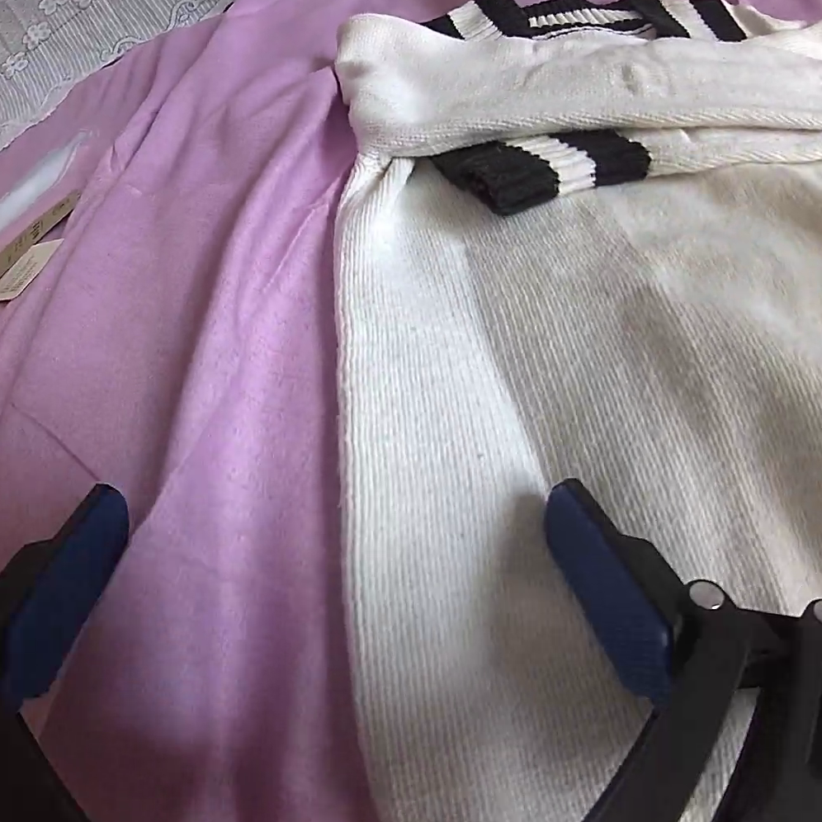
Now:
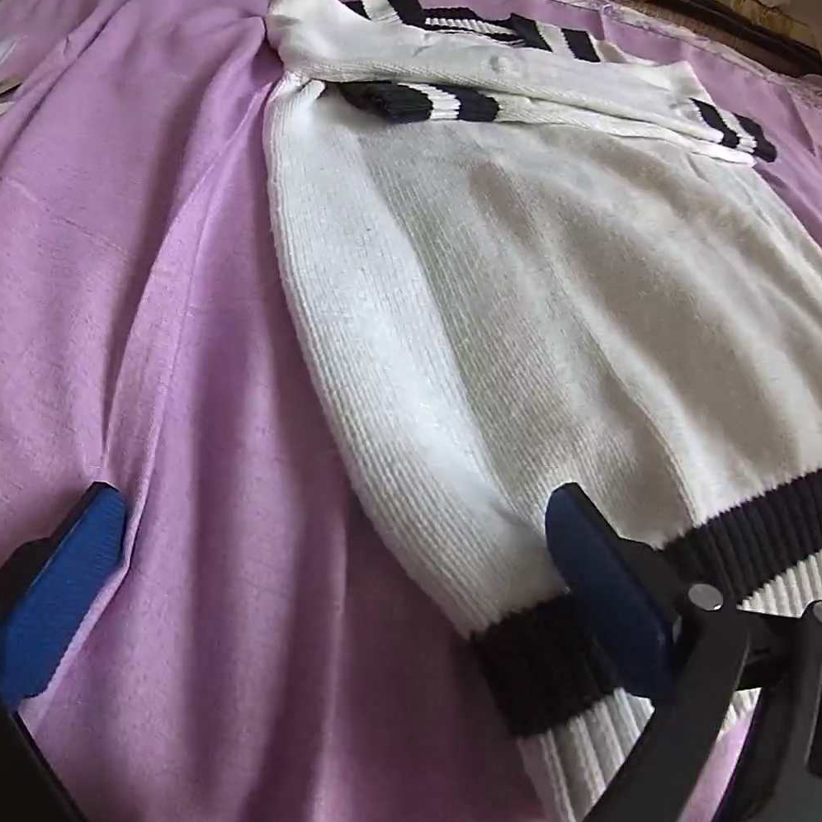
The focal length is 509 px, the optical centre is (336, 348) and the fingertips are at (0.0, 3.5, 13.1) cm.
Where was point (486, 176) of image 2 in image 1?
[645, 314]
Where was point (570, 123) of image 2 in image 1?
[746, 161]
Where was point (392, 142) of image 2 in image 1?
[509, 253]
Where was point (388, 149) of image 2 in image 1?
[504, 270]
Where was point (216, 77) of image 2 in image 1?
[260, 186]
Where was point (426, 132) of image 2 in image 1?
[555, 224]
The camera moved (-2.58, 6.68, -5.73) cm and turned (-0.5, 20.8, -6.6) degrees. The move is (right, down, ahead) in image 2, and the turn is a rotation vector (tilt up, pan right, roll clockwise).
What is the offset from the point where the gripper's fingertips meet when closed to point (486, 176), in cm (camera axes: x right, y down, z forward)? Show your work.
In image 1: (645, 314)
Lens distortion: too large to triangulate
Estimated depth ≈ 19.8 cm
Right of the camera ≈ 6.3 cm
Down from the camera ≈ -7.2 cm
From the fingertips = (right, down, depth) - fingertips = (6.3, -7.2, 19.8) - (0.0, 3.5, 13.1) = (6.3, -10.7, 6.7) cm
Between the fingers? no
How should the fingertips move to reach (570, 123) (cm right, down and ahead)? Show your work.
In image 1: (746, 161)
Lens distortion: too large to triangulate
Estimated depth ≈ 24.0 cm
Right of the camera ≈ 12.9 cm
Down from the camera ≈ -12.4 cm
From the fingertips = (right, down, depth) - fingertips = (12.9, -12.4, 24.0) - (0.0, 3.5, 13.1) = (12.9, -15.9, 10.9) cm
Between the fingers? no
